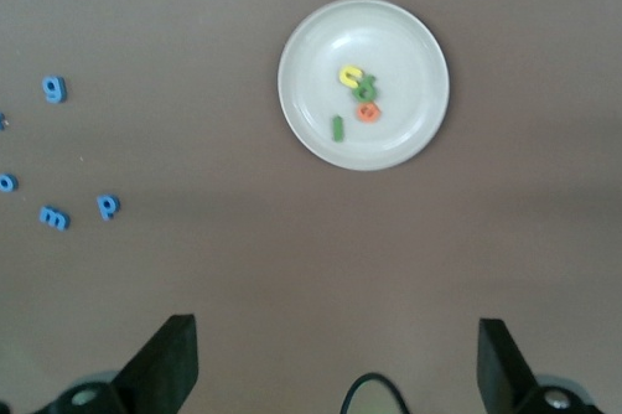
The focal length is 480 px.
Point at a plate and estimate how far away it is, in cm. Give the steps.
Location: (368, 35)
Edges: (281, 97), (446, 70)
Size in the image = √((446 - 281)² + (97 - 70)²) = 167 px
True size ≈ 19.6 cm
Depth = focal length · true size / size in the image = 480 · 19.6 / 167 = 56.3 cm
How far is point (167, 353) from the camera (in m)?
0.127
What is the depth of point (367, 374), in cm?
69.2
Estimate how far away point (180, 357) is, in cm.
13.7
